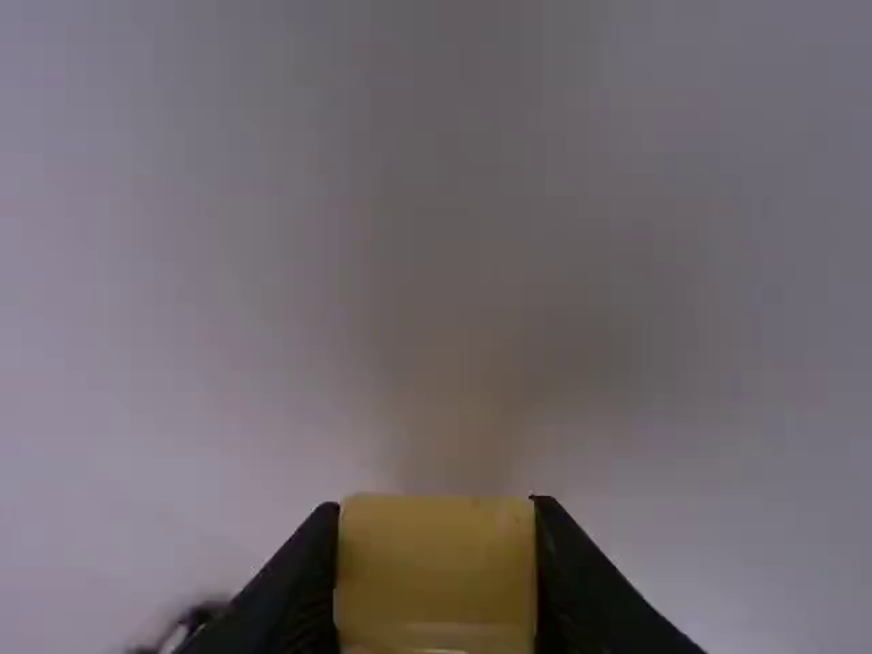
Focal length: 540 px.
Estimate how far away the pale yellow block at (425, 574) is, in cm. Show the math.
Physical size ≈ 3.1 cm
Opposite edges: (338, 574), (534, 574)
Apparent size = 534 - 338 = 196 px
Depth = focal length · physical size / apparent size = 540 · 3.1 / 196 = 8.5 cm
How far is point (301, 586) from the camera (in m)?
0.07
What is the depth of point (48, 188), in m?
0.10
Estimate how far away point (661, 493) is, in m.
0.13
